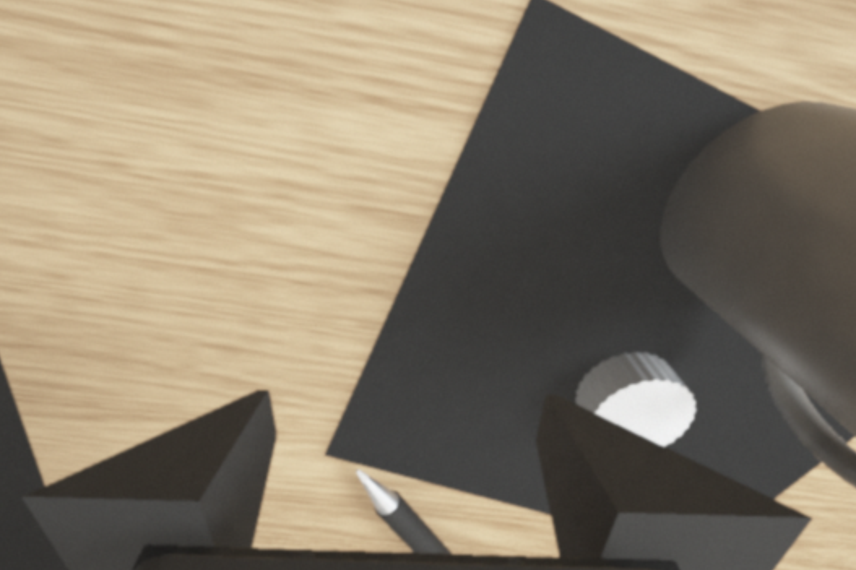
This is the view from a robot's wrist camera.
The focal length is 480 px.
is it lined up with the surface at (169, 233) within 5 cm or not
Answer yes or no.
no
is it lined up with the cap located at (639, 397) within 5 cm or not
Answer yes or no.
no
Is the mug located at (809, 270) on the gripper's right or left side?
Right.
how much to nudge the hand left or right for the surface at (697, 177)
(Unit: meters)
About 0.102 m to the right, I think.
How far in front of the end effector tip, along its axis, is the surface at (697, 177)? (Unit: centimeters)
8.6 cm.
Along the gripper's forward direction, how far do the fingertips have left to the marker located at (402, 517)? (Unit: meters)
About 0.077 m, forward only.
